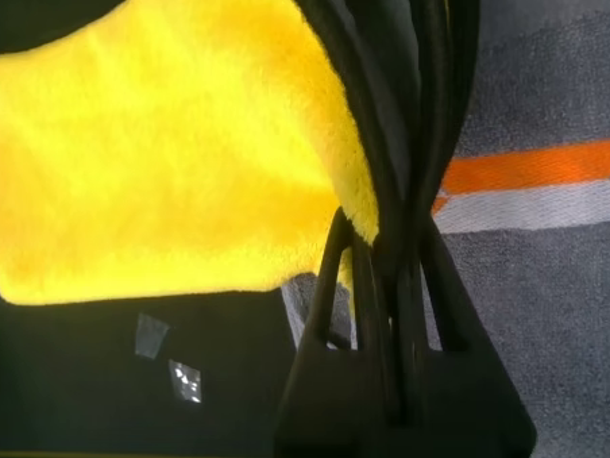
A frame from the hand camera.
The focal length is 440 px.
The camera is separated from the spot at pixel x=84, y=415 by 314mm.
Taking depth into account, the spot at pixel x=84, y=415 and the spot at pixel x=178, y=303 are 122mm apart.
The depth of the spot at pixel x=212, y=442 is 288mm.
The spot at pixel x=178, y=303 has a depth from the camera of 271mm.
The scene depth at the spot at pixel x=255, y=389 is 270mm.
Measured point to point, the spot at pixel x=188, y=441 and the spot at pixel x=212, y=442 are 17mm apart.
Looking through the camera, the spot at pixel x=34, y=392 is about 322mm away.
